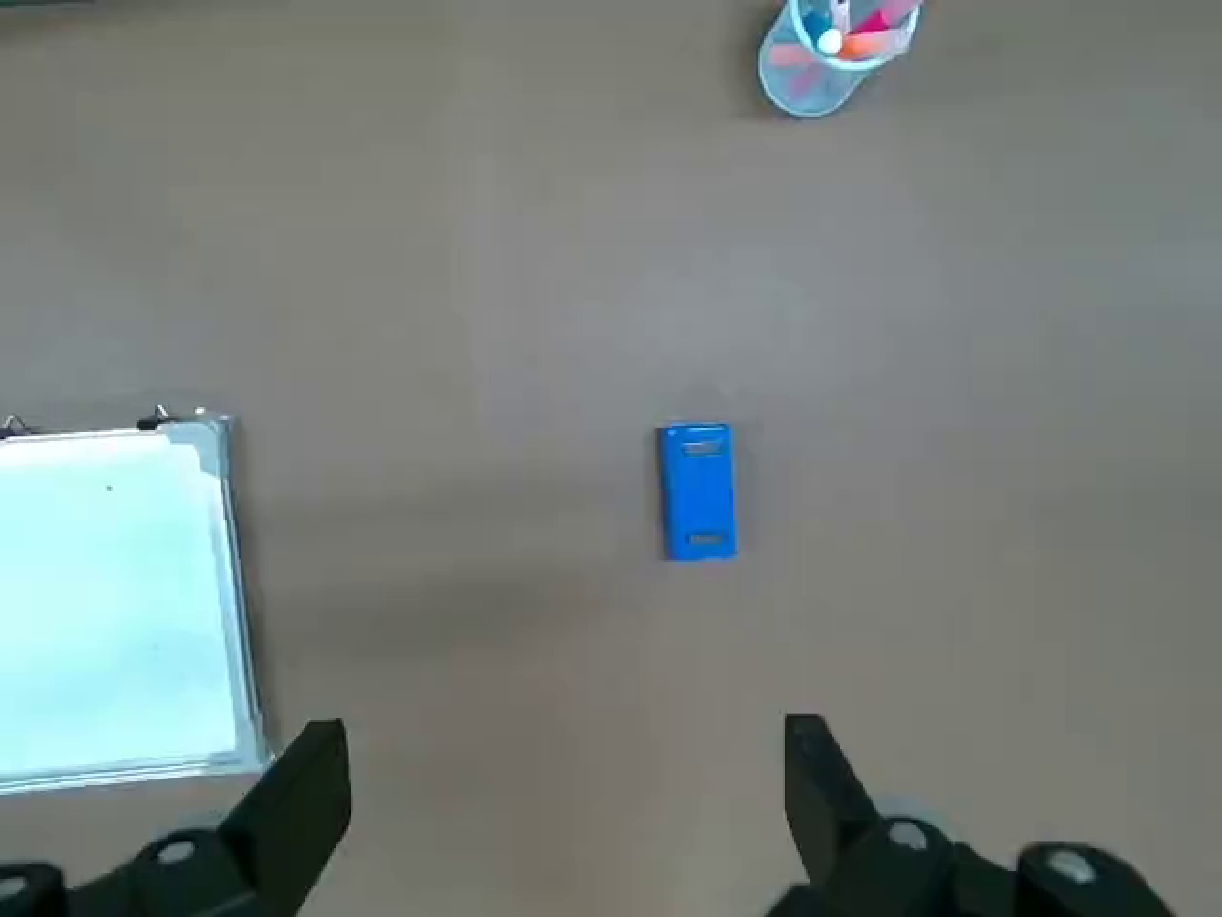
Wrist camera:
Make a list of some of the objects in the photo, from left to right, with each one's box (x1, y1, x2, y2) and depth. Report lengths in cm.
1. white board: [0, 418, 267, 793], 60.4 cm
2. blue plastic case: [659, 424, 737, 562], 58.4 cm
3. clear plastic cup: [758, 0, 920, 118], 54.3 cm
4. colorful marker: [838, 29, 907, 59], 49.7 cm

